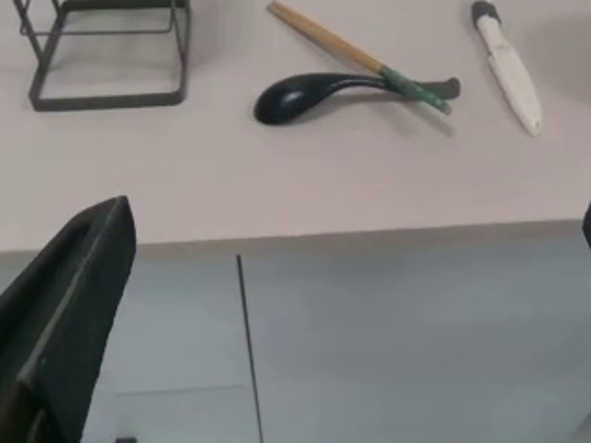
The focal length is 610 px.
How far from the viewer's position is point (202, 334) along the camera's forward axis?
50.0cm

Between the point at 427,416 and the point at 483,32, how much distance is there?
1.364ft

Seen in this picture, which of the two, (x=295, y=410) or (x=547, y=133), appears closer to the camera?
(x=547, y=133)

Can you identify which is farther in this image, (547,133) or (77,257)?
(547,133)

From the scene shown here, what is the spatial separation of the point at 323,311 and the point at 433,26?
28.9 centimetres

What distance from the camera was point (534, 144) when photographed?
45.6 centimetres

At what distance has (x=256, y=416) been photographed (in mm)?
642

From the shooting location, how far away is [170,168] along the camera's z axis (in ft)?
1.427

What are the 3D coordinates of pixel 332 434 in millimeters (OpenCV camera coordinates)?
(44, 251, 706)

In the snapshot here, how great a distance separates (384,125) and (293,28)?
15.9cm

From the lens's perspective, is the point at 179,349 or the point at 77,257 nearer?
the point at 77,257

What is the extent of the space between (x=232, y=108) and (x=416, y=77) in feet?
0.520

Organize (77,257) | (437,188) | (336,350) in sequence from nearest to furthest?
1. (77,257)
2. (437,188)
3. (336,350)

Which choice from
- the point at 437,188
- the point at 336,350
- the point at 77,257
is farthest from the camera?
the point at 336,350

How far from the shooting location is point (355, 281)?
457 millimetres

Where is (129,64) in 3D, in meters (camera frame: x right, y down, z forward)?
(-0.137, -0.130, 0.518)

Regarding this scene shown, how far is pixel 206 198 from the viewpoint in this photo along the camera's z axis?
415mm

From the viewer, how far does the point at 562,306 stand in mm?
515

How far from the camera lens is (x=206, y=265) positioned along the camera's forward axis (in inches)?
16.73

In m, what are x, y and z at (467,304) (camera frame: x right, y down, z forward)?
(0.142, 0.069, 0.498)

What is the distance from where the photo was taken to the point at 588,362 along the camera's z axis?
2.004ft

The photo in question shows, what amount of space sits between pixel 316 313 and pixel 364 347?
78mm
